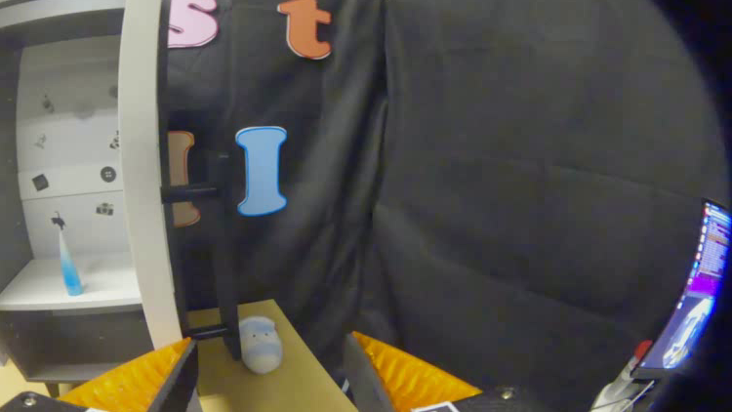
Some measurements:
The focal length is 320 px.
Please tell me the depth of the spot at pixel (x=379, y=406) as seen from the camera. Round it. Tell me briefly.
Close to 9 cm.
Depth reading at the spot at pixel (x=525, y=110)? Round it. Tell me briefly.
The depth is 65 cm.
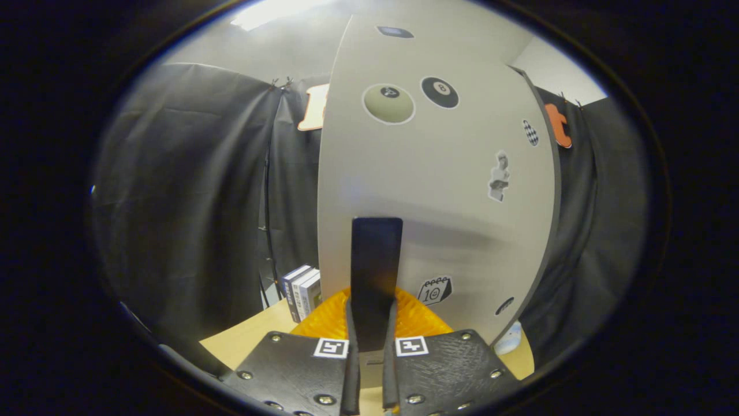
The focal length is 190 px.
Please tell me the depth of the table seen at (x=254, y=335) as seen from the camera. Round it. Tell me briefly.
Close to 45 cm.
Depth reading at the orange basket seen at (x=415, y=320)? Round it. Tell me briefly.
The depth is 10 cm.
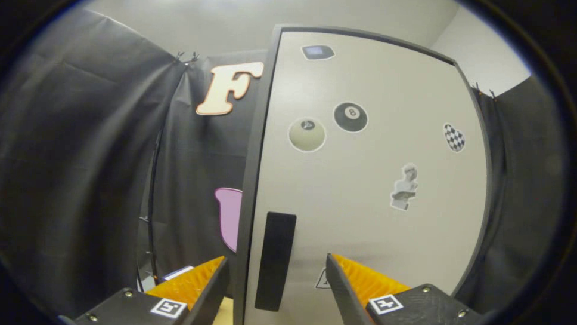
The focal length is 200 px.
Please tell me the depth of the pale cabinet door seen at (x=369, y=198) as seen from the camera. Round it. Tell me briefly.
Close to 19 cm.
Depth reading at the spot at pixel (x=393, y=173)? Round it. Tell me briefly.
The depth is 19 cm.
